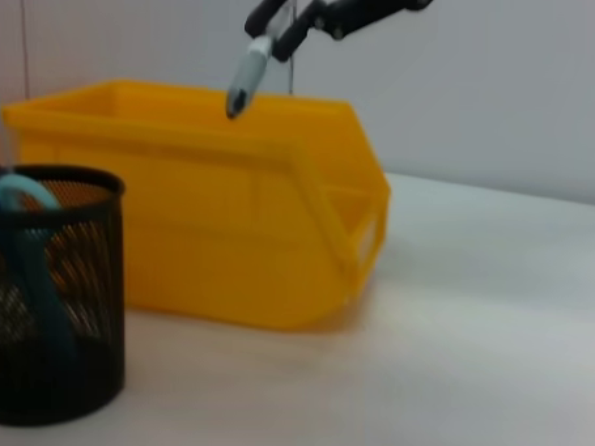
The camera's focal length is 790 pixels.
Q1. Let me know the depth of the point at (118, 154).
a: 10.3 cm b: 21.7 cm c: 4.8 cm d: 45.8 cm
A1. d

Q2. am i right that the point at (549, 275) is further from camera than the point at (153, 366)
a: No b: Yes
A2. b

Q3. Please tell me the depth of the point at (514, 194) as seen from the camera.
a: 80.4 cm b: 176.4 cm
A3. a

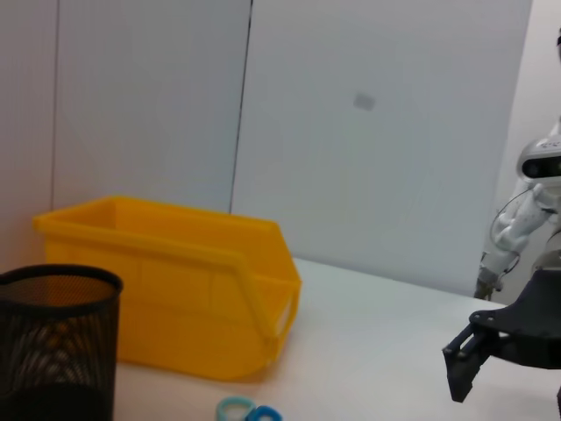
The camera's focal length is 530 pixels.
Q4. Let me know the depth of the point at (339, 82).
a: 55.3 cm b: 119.9 cm c: 81.5 cm d: 176.4 cm
A4. c

Q5. am i right that the point at (298, 384) is further from camera than the point at (195, 194)
a: No b: Yes
A5. a

Q6. Please tell me the depth of the point at (251, 90) as seen from the camera.
a: 86.0 cm b: 40.6 cm c: 19.2 cm
A6. a

